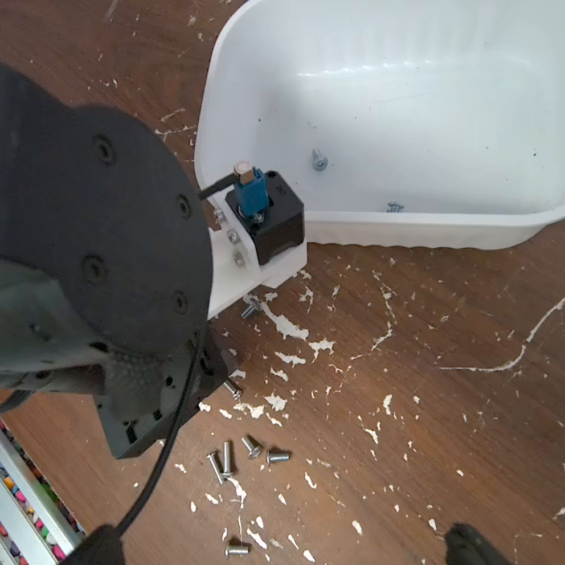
- Does the white storage box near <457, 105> lie left or right of the jaws?
- right
- How far is the white storage box from where the picture was taken (cm)?
- 28 cm
- According to the camera on the gripper, do we move up or down to point at the white storage box?
- up
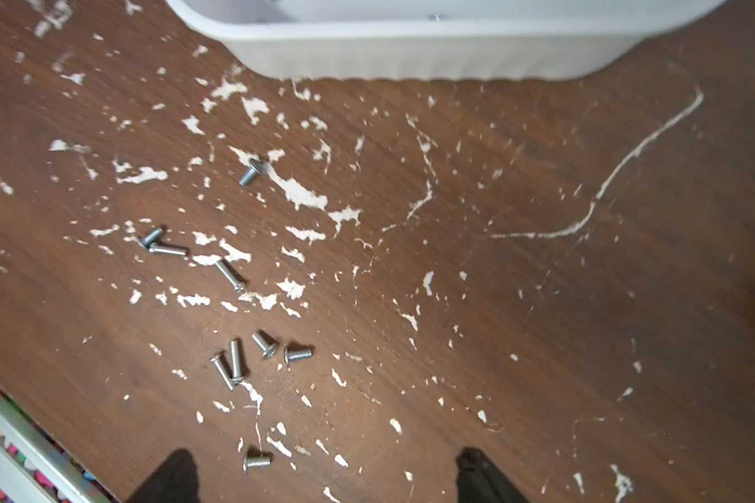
- Does the longer screw near <227, 270> lie left or right of the jaws?
- left
- How far is the longer screw near <227, 270> from where the picture was taken (cm)?
- 23 cm
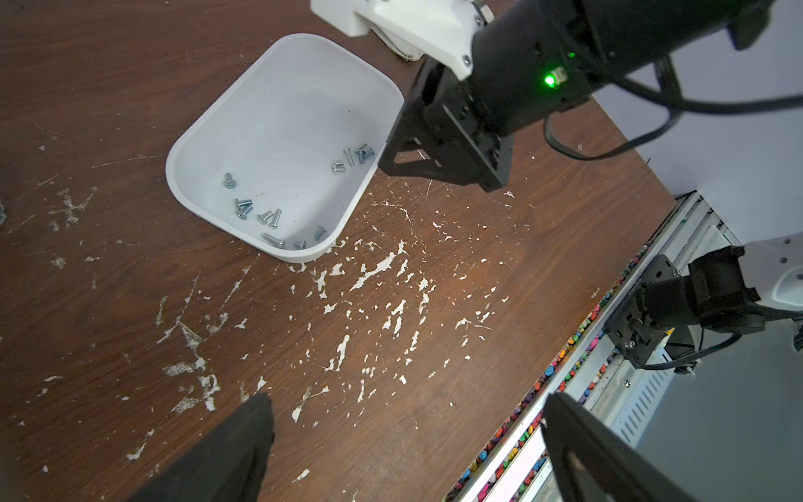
- Does the white storage box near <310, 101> lie left or right of the jaws?
- left
- How far is the white storage box from where the picture was taken (cm)?
- 38 cm
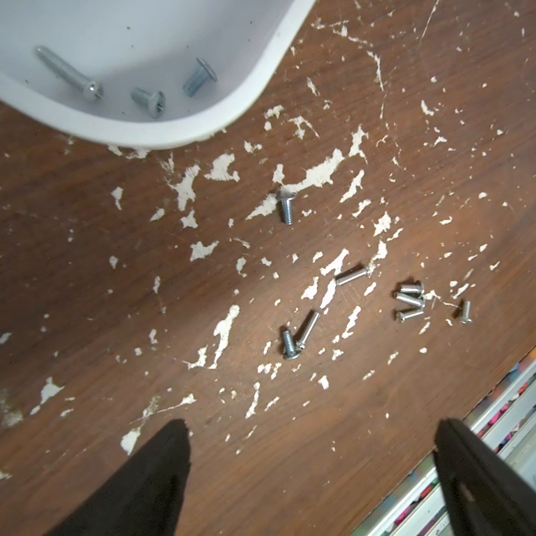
- Does the short round-headed screw near <152, 101> lie left or right of the jaws?
- left
- How far is the long screw near <303, 333> from where the picture was taken (cm)?
- 18 cm
